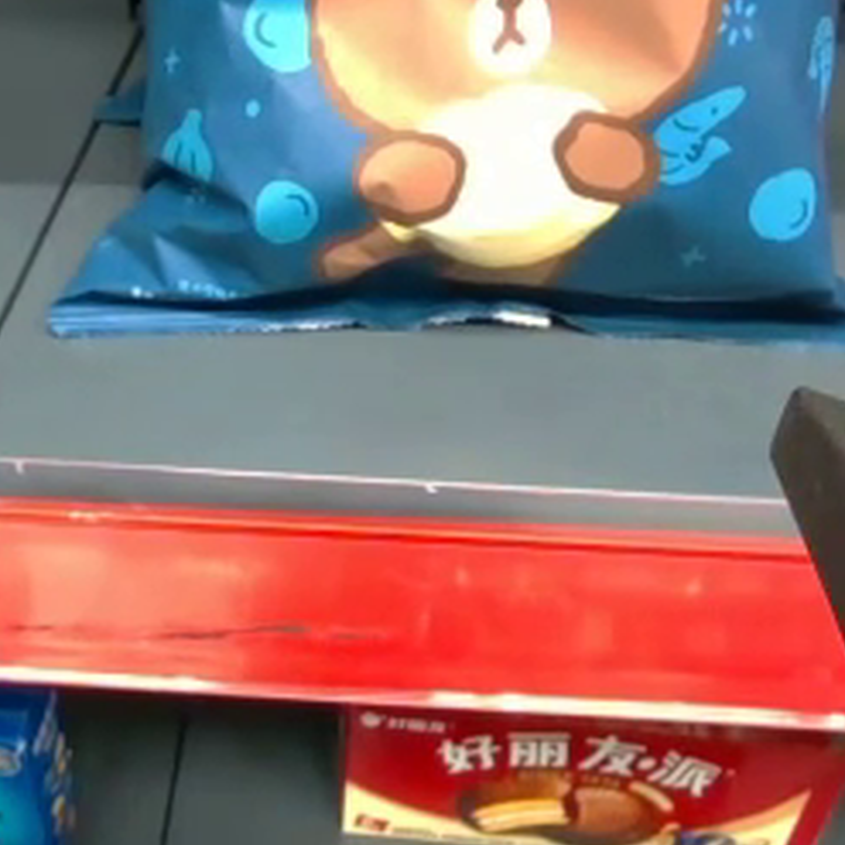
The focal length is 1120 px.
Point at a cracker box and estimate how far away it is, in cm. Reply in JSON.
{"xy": [689, 795], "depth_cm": 56.6}
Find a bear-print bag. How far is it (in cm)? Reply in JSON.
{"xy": [494, 42], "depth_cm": 23.7}
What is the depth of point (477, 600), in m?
0.231
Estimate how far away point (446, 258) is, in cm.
26.2
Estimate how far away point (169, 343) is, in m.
0.281
